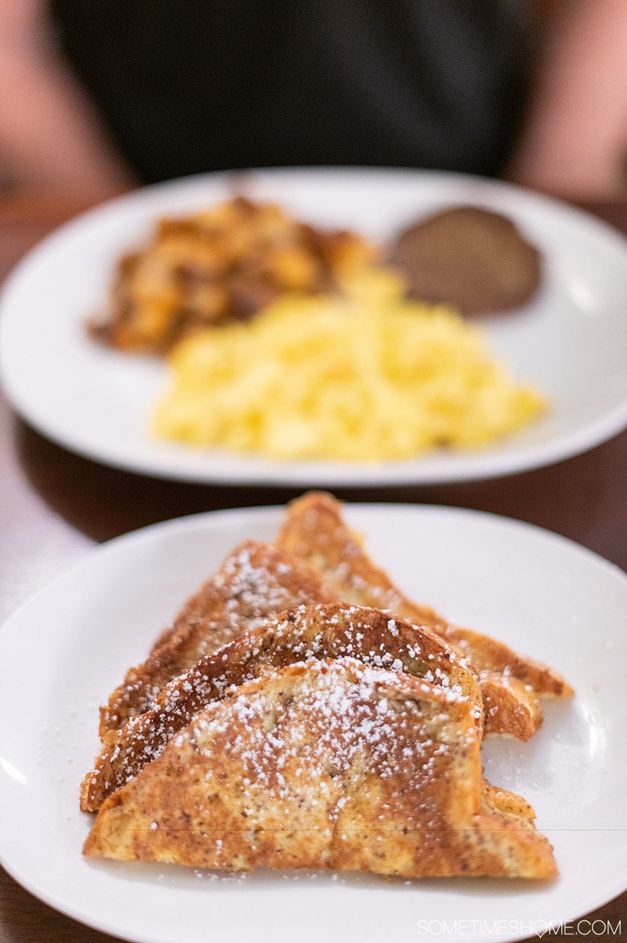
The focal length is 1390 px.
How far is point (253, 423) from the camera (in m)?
0.646
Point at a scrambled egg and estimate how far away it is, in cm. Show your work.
Position in the image: (343, 381)
Endpoints: (170, 387), (539, 392)
Size in the image = √((539 − 170)² + (392 − 387)²) = 369 px
Actual size ≈ 17.7 cm
Distance from the camera = focal length × actual size ÷ size in the image = 1390 × 17.7 ÷ 369 = 66.7 cm
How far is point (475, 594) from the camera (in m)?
0.506
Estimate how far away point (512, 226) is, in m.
0.838
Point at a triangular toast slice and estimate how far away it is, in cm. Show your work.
Position in the image: (324, 782)
Endpoints: (113, 794), (528, 809)
Size in the image = √((528 − 113)² + (809 − 794)²) = 415 px
Actual size ≈ 12.0 cm
Distance from the camera = focal length × actual size ÷ size in the image = 1390 × 12.0 ÷ 415 = 40.2 cm
